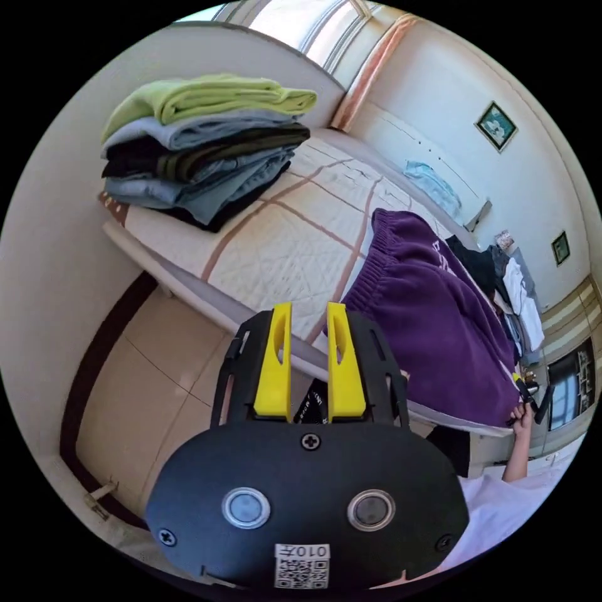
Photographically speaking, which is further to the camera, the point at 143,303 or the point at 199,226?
the point at 143,303

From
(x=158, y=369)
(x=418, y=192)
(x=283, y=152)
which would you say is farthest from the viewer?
(x=418, y=192)

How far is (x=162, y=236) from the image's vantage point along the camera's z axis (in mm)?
238

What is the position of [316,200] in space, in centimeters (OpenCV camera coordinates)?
(3.5, -25.0, 37.1)

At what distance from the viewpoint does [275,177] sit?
36.5 cm

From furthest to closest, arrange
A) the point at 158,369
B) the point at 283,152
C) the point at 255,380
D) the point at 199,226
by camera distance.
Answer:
the point at 158,369, the point at 283,152, the point at 199,226, the point at 255,380

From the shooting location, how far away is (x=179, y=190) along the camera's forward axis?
160mm

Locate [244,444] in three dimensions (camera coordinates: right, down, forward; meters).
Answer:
(-0.018, 0.045, 0.045)

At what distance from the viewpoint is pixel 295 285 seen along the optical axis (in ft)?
0.861

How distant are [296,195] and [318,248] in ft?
0.539

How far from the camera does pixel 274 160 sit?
31.3cm

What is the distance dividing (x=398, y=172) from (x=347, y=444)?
1939mm

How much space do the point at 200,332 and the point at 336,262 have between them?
2.390 feet

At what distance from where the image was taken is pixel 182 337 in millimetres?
705

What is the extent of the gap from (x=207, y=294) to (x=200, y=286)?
0.019 m

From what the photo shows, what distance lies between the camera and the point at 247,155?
216 mm

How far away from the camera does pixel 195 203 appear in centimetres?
19.6

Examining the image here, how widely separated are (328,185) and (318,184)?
0.041 meters

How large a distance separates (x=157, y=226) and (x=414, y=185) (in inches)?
74.63

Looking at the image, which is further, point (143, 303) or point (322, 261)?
point (143, 303)

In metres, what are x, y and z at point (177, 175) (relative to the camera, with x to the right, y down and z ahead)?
(-0.139, -0.147, 0.134)

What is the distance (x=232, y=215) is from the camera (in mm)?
263

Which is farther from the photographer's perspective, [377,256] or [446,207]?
[446,207]
